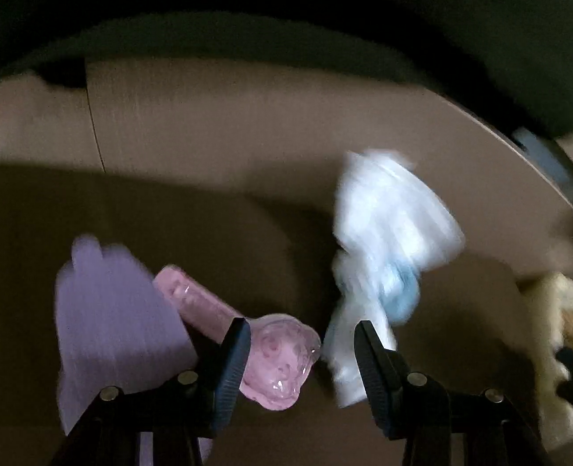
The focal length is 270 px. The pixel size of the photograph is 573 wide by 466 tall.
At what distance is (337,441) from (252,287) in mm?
101

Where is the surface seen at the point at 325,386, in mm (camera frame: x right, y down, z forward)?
(20, 83, 131)

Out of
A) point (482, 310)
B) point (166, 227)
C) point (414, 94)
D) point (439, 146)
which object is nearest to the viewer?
point (414, 94)

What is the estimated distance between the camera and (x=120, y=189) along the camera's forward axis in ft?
0.555

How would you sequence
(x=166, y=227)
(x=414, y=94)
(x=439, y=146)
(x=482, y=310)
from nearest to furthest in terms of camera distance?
(x=414, y=94)
(x=439, y=146)
(x=166, y=227)
(x=482, y=310)

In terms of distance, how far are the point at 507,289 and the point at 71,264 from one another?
38.7cm

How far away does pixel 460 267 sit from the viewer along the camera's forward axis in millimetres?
213

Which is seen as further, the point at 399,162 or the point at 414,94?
the point at 399,162

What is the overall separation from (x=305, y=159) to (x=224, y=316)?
0.098 metres

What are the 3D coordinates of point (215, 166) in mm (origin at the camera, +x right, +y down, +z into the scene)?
(-44, -42, 162)

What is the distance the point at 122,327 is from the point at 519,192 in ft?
0.864

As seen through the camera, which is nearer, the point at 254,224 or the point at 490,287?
the point at 254,224

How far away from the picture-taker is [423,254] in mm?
157

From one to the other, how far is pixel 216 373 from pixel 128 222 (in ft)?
0.411

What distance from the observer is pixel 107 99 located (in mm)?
119

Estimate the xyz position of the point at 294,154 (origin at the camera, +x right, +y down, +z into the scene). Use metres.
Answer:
(0.004, -0.045, 0.153)

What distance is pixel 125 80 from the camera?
0.111 metres

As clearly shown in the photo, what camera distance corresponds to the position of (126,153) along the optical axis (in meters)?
0.152

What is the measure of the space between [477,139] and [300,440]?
0.195m

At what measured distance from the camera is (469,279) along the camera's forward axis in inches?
8.17

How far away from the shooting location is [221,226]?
173 millimetres

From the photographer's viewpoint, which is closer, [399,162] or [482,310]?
[399,162]

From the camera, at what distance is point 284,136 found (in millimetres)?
143
